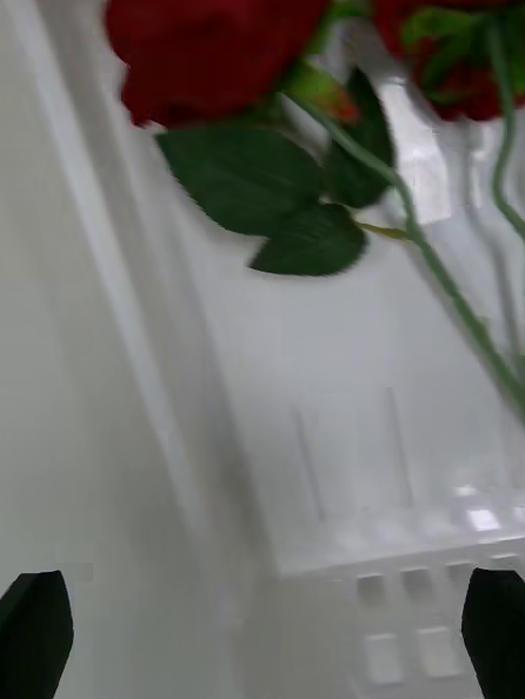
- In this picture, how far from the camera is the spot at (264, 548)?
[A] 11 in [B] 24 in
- A
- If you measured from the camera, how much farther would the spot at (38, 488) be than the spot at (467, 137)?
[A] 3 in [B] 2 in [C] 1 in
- A
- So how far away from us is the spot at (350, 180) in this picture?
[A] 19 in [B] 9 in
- B
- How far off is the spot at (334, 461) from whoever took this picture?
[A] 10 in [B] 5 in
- A
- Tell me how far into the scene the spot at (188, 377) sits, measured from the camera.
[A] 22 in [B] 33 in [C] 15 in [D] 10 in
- D
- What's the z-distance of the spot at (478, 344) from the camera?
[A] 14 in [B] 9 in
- B
